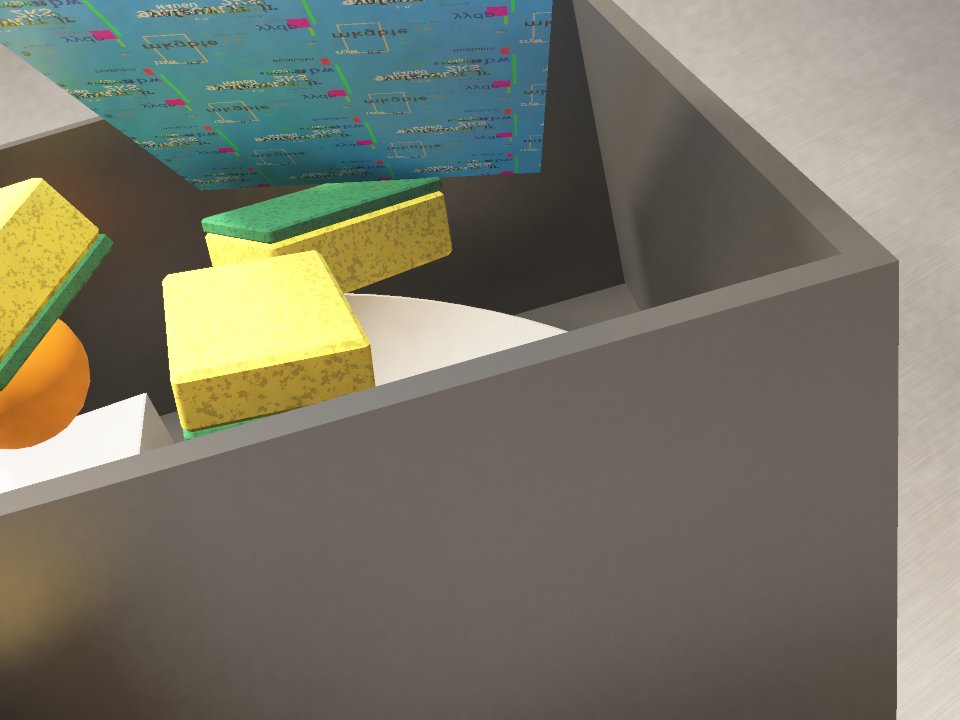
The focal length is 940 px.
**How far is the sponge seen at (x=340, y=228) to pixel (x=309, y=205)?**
I get 2.3 cm.

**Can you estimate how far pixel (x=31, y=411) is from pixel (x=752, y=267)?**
Somewhere around 30.2 cm.

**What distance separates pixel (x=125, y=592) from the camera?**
Depth: 22.0 cm.

